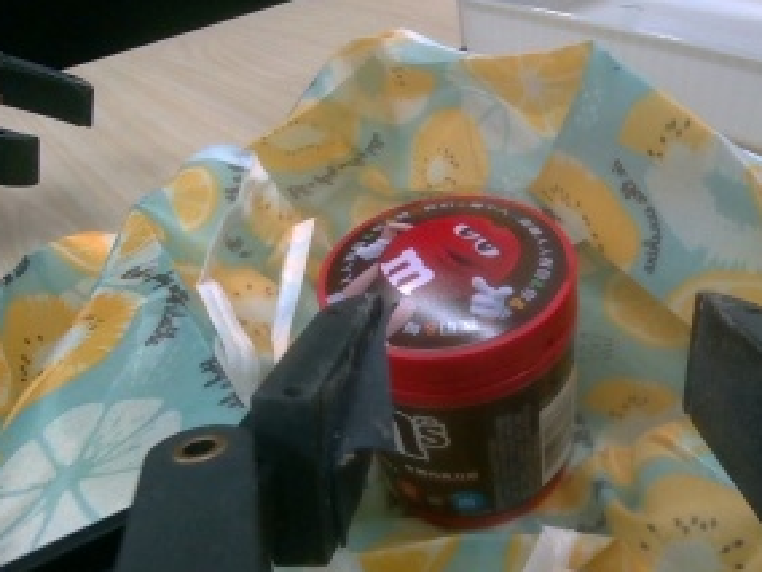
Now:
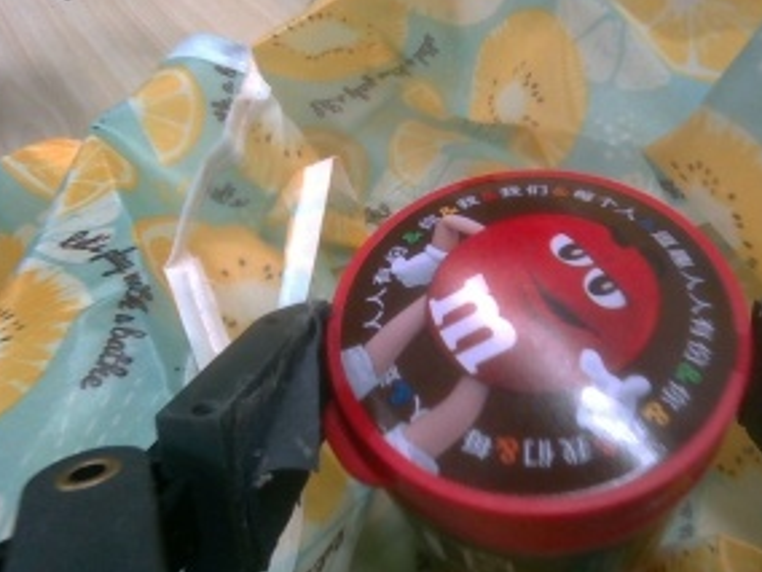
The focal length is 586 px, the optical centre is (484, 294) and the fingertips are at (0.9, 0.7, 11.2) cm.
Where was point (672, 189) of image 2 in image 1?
[545, 209]
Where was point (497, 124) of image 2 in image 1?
[429, 189]
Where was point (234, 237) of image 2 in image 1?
[243, 273]
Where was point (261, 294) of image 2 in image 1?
[264, 305]
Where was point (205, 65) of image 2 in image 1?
[220, 164]
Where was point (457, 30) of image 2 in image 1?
[396, 128]
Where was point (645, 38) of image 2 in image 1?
[519, 118]
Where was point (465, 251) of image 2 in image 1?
[402, 238]
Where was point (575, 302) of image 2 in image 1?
[469, 255]
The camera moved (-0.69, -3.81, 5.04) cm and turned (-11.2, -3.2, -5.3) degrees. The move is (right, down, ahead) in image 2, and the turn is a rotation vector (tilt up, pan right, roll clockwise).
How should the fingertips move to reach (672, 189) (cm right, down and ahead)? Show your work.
In image 1: (545, 209)
Lens distortion: small
Corrected for the turn = (545, 209) rotated by (11.2, 3.2, 5.3) degrees = (596, 94)
Parallax in y = 94 − 189 = -95 px
Pixels from centre = 94 − 294 = -200 px
Depth = (focal length × move down − pixels from centre × move ahead) / parallax = (586 × (-3.81) − (-200) × 5.04) / (-95) = (-2232.66 − (-1008)) / (-95) = -1224.66 / (-95) = 12.9 cm
Right of the camera = (x − centre x) × depth / focal length = (672 − 484) × 12.9 / 586 = 4.1 cm
Down from the camera = (y − centre y) × depth / focal length = (189 − 294) × 12.9 / 586 = -2.3 cm
Offset = (right, down, depth) − fingertips = (4.1, -2.3, 12.9) − (0.9, 0.7, 11.2) = (3.2, -3.0, 1.7) cm
Is that point where the fingertips would close? no
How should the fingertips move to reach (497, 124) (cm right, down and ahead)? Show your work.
In image 1: (429, 189)
Lens distortion: small
Corrected for the turn = (429, 189) rotated by (11.2, 3.2, 5.3) degrees = (476, 62)
Parallax in y = 62 − 124 = -62 px
Pixels from centre = 62 − 294 = -232 px
Depth = (focal length × move down − pixels from centre × move ahead) / parallax = (586 × (-3.81) − (-232) × 5.04) / (-62) = (-2232.66 − (-1169.28)) / (-62) = -1063.38 / (-62) = 17.2 cm
Right of the camera = (x − centre x) × depth / focal length = (497 − 484) × 17.2 / 586 = 0.4 cm
Down from the camera = (y − centre y) × depth / focal length = (124 − 294) × 17.2 / 586 = -5.0 cm
Offset = (right, down, depth) − fingertips = (0.4, -5.0, 17.2) − (0.9, 0.7, 11.2) = (-0.5, -5.7, 6.0) cm
Is that point where the fingertips would close? no
